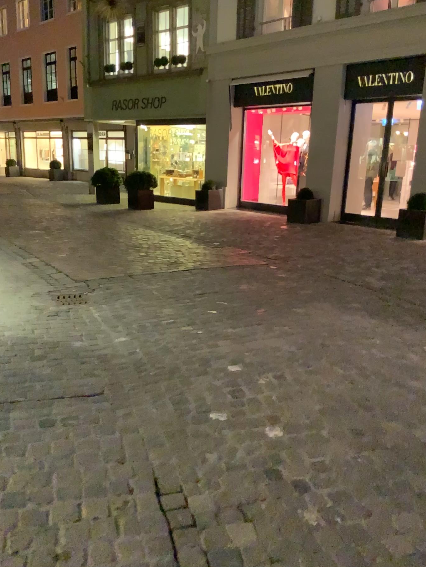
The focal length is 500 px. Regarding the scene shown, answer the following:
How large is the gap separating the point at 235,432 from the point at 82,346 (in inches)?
56.6

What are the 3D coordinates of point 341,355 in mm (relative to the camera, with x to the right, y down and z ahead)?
(864, 486, 3355)

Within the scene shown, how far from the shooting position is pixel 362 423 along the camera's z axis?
2501 mm

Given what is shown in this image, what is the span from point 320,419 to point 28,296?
298cm

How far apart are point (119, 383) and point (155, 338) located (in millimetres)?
734

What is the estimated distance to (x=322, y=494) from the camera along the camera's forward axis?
1.98m

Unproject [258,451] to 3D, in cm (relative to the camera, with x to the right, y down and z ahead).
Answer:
(21, 76, 225)

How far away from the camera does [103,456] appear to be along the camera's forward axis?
7.17 feet

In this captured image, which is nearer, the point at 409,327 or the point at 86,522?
the point at 86,522

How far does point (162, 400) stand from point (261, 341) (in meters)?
1.08

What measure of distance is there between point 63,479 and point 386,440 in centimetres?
147

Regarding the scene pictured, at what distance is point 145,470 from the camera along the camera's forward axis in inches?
83.2

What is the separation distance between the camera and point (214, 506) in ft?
6.27

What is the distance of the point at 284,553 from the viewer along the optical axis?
1.69m

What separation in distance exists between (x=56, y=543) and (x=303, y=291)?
11.9 feet

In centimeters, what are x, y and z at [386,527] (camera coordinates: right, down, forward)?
(62, 88, 180)

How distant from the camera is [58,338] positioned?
350 centimetres

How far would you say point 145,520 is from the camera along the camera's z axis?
1826 millimetres

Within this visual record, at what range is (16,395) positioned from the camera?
8.72 feet
